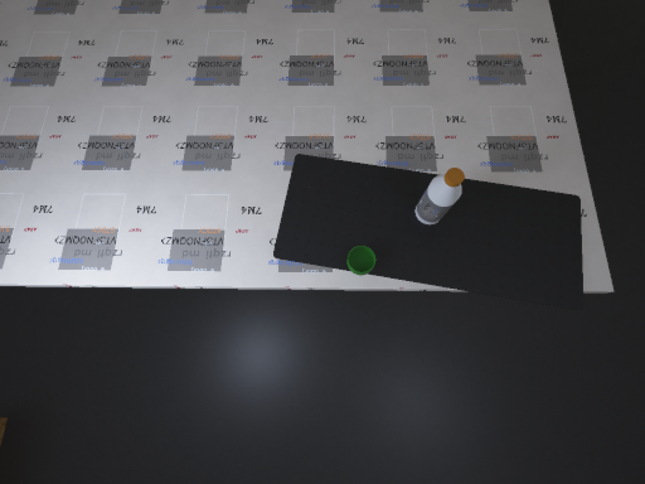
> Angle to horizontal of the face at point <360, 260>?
0°.
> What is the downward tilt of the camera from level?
73°.
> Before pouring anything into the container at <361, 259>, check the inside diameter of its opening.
0.052 m.
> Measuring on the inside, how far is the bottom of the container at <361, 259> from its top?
0.021 m.
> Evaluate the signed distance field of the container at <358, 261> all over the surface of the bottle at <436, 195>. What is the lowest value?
0.126 m.
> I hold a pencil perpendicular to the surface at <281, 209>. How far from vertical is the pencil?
5°.
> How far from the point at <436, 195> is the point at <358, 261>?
0.198 m.
